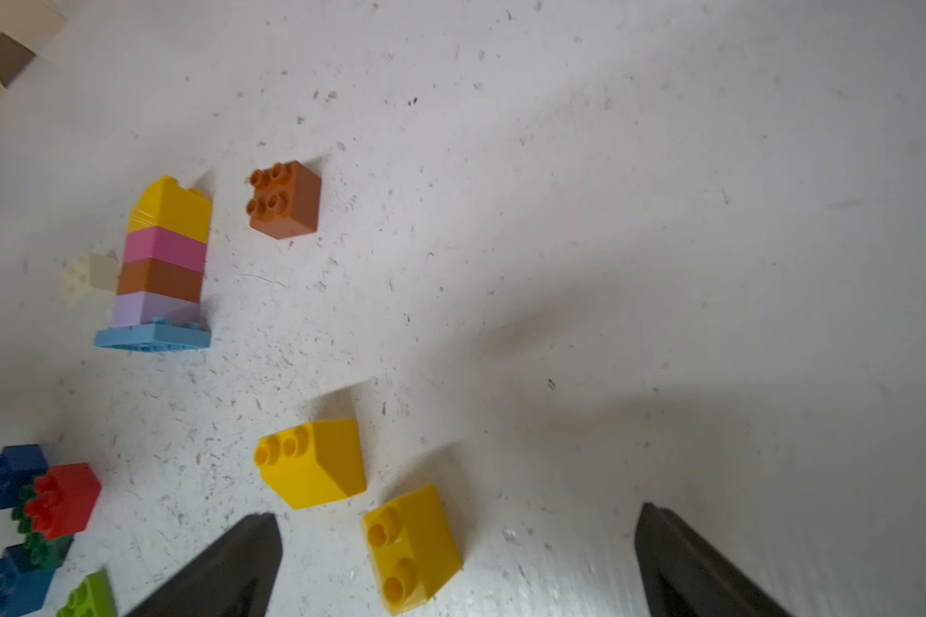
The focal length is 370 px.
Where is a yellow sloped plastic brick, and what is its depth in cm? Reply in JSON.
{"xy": [412, 553], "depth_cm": 12.7}
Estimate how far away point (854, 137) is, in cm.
12.3
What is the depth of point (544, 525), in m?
0.140
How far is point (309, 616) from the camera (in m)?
0.173
